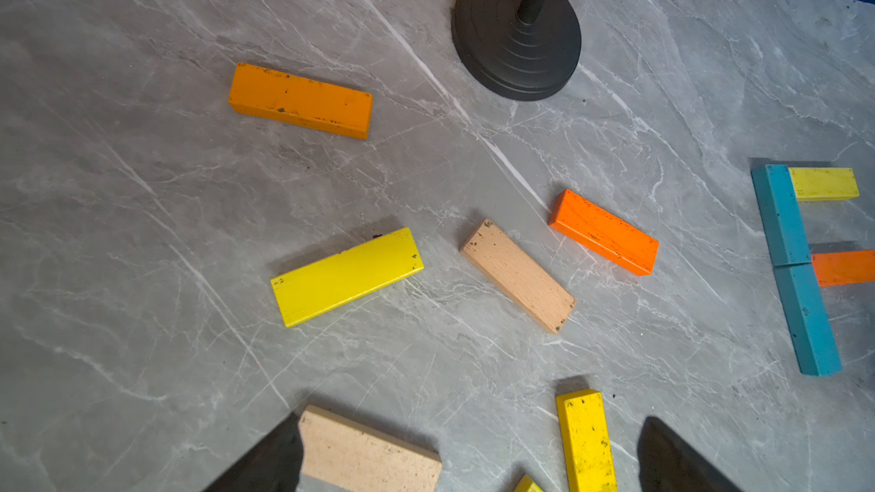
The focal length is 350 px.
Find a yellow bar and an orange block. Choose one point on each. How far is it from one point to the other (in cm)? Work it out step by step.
Yellow bar: pixel (362, 269), depth: about 22.2 cm
Orange block: pixel (582, 220), depth: about 26.9 cm
Offset in the image plane: about 15.9 cm
Depth offset = 26.9 - 22.2 = 4.7 cm
Distance = sqrt(offset in the image plane^2 + depth offset^2) = sqrt(15.9^2 + 4.7^2) = 16.6 cm
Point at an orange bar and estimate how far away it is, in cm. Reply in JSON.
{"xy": [845, 267], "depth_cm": 32.9}
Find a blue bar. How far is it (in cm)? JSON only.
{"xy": [770, 177], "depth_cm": 32.7}
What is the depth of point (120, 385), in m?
0.193
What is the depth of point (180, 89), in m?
0.230
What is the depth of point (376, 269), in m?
0.224
